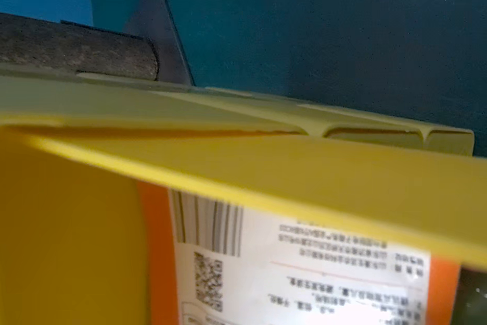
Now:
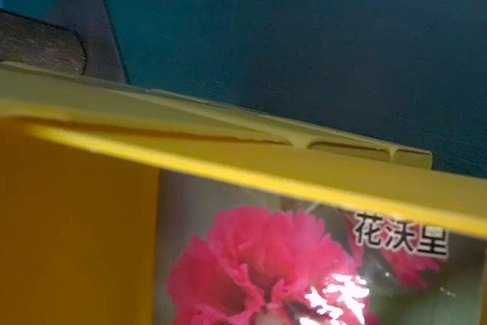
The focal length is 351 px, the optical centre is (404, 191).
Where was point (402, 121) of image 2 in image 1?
[443, 99]
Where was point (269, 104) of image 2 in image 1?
[314, 92]
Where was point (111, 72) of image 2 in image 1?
[178, 74]
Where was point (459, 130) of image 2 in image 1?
out of view
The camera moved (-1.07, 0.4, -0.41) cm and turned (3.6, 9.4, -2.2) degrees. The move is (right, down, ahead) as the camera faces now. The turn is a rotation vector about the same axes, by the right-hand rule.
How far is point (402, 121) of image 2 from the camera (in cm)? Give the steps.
Same point in image 1: (443, 99)
Lens distortion: small, but non-square pixels can throw off triangulation
Depth by eye ≈ 26.3 cm
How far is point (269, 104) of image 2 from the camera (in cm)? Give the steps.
Same point in image 1: (314, 92)
Lens distortion: small, but non-square pixels can throw off triangulation
Depth by eye ≈ 30.7 cm
